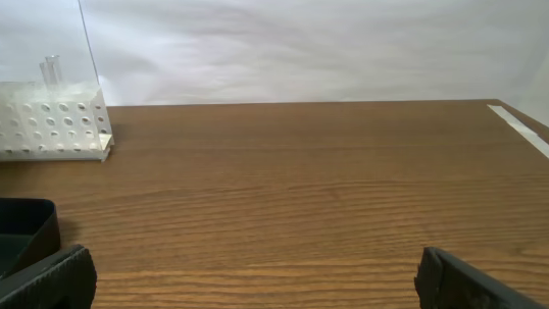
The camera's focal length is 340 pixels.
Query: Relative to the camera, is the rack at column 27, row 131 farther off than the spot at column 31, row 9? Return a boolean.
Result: false
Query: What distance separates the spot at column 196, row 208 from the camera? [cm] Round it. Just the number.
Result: 37
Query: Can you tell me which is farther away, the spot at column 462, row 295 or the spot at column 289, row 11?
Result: spot at column 289, row 11
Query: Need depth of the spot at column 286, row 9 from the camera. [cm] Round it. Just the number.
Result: 55
